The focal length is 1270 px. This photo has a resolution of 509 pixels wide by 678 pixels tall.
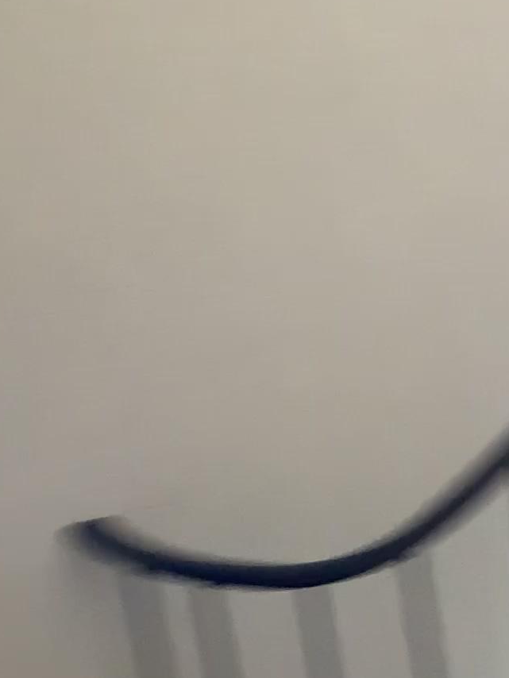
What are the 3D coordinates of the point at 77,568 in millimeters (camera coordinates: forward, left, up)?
(1924, 266, -346)

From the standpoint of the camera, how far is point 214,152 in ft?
6.12

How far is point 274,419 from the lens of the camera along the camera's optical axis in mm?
1970

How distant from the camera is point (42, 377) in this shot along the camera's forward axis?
6.09ft

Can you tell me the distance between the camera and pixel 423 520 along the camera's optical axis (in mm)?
2028

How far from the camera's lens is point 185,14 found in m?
1.81

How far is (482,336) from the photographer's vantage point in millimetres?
2045

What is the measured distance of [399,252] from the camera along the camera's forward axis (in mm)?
1976

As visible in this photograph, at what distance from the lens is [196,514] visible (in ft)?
6.45

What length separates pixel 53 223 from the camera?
1819mm
